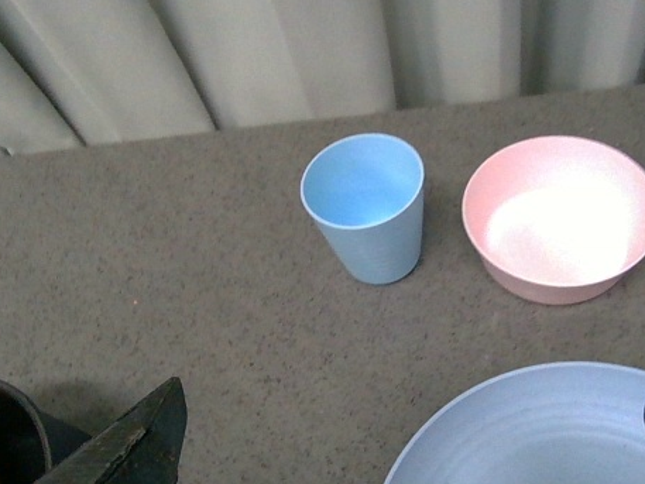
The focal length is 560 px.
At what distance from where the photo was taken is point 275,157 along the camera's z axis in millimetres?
504

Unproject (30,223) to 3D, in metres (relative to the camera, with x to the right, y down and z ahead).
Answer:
(-0.267, -0.016, 0.531)

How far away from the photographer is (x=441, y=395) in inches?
13.17

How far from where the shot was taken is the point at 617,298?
34.4 cm

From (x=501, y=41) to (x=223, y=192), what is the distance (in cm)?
26.0

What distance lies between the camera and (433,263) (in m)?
0.395

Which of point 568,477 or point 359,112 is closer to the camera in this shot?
point 568,477

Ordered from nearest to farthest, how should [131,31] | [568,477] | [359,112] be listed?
[568,477] → [131,31] → [359,112]

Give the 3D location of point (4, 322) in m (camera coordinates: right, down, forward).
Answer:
(-0.255, 0.065, 0.464)

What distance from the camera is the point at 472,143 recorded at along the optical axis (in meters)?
0.458

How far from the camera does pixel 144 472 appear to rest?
8.4 centimetres

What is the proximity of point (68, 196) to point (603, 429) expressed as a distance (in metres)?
0.485

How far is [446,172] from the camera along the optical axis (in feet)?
1.457

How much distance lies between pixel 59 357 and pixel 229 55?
275mm

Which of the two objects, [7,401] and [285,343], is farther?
[285,343]

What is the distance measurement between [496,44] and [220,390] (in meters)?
0.336

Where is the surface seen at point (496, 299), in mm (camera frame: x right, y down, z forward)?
(115, 38, 365)

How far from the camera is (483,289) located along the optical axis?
372 mm

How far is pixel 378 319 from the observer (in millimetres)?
379

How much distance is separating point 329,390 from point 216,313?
0.109 m

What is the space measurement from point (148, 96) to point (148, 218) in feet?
0.369

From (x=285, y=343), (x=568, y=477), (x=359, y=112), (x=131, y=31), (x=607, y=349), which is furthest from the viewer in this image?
(x=359, y=112)

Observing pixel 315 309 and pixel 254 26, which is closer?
pixel 315 309
